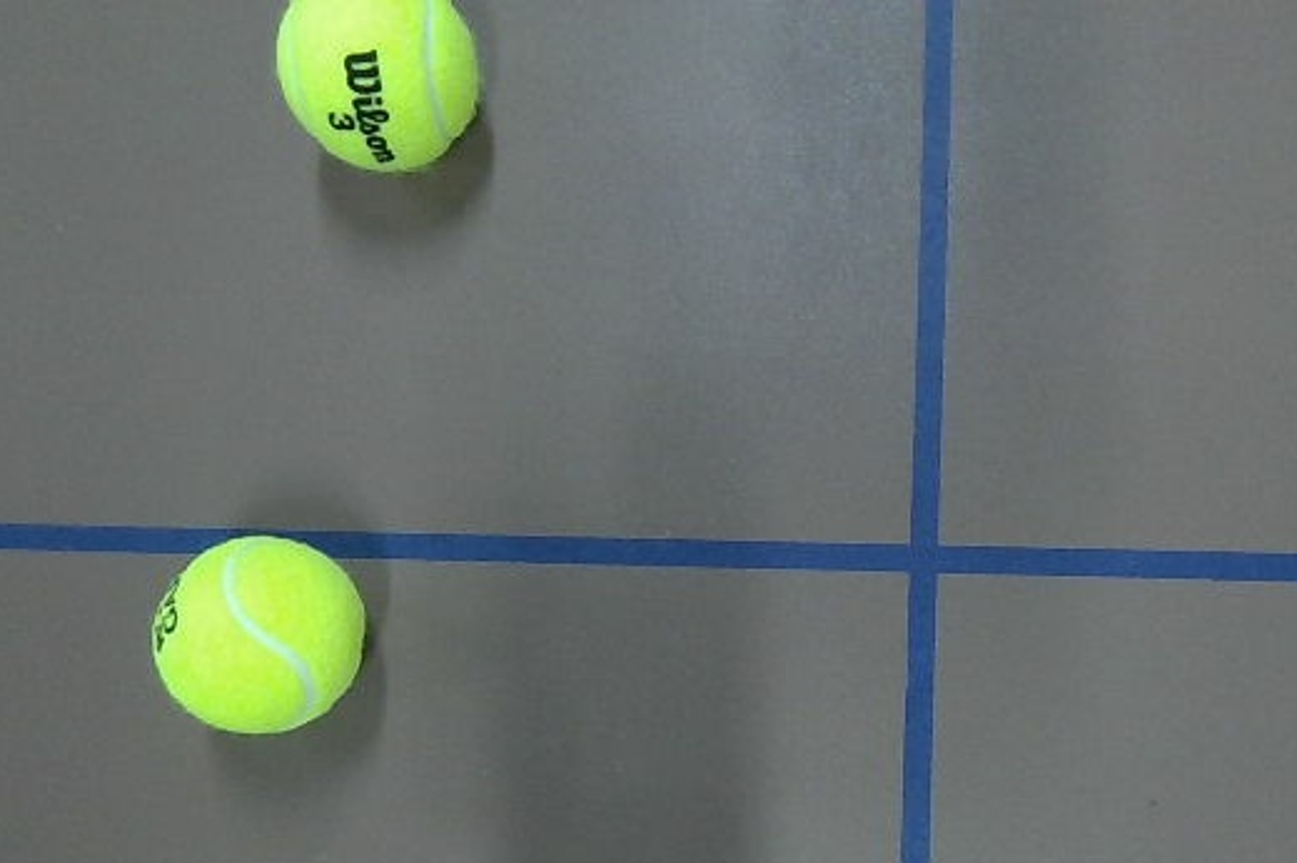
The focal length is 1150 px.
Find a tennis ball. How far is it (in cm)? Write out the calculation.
Location: (260, 622)
Opposite edges: (258, 537), (258, 732)
Apparent span = 732 − 537 = 195 px
Real span ≈ 6.5 cm
Depth = focal length × real span / apparent span = 1150 × 6.5 / 195 = 38.3 cm
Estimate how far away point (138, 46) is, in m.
0.459
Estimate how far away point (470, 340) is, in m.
0.437
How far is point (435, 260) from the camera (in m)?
0.440
